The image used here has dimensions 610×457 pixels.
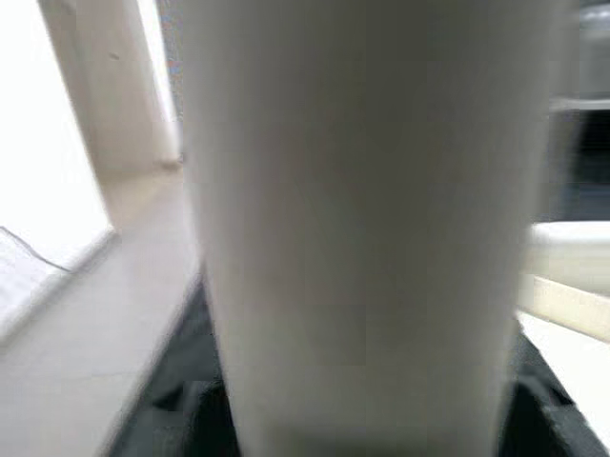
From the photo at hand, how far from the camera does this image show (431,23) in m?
0.036

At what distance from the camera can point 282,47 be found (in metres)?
0.038

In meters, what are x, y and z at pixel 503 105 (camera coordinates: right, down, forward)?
(0.022, -0.012, 0.041)

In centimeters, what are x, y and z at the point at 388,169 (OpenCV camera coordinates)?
(0.9, -0.6, 4.1)

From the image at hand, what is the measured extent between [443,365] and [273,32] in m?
0.047

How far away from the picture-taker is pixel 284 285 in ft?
0.158

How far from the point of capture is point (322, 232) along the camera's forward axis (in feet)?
0.145

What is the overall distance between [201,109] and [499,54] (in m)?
0.033

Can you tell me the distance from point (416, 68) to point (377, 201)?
1.4cm

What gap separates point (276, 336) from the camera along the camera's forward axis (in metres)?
0.052

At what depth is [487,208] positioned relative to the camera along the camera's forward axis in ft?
0.145

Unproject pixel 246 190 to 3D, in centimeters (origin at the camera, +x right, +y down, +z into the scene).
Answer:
(-0.6, -0.4, 4.5)

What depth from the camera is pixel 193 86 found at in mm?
45

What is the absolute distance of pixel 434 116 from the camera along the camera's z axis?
3.9cm

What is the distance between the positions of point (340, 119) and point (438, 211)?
0.015 meters

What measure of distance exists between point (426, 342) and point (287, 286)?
20mm

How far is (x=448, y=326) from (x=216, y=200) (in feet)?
0.113

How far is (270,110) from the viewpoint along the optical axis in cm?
4.1
